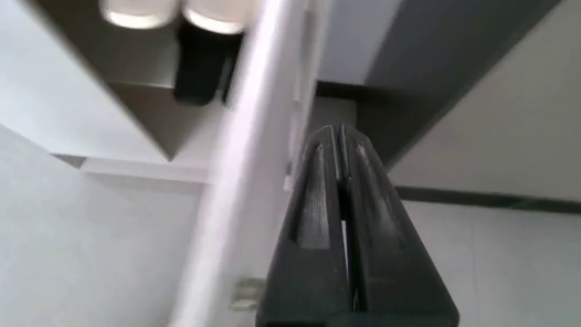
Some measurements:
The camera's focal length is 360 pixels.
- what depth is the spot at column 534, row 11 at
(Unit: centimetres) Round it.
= 30
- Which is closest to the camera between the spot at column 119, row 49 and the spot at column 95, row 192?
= spot at column 119, row 49
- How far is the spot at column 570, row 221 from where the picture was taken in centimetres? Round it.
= 101
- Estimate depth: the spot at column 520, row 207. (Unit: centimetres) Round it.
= 98
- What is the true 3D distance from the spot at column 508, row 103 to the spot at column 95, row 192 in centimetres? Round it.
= 97
